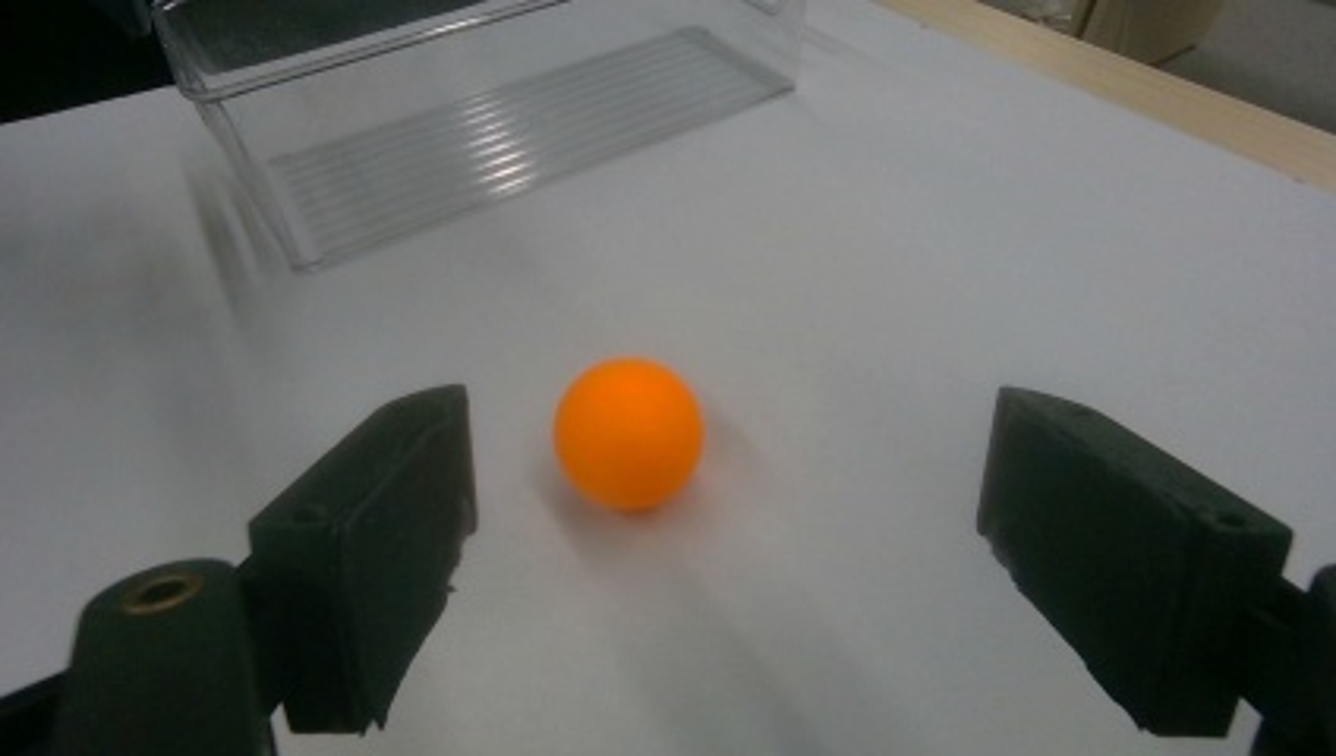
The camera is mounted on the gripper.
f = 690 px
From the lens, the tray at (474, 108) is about 328 mm away.
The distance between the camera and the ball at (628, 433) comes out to 170 mm.
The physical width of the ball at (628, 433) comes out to 38 mm.
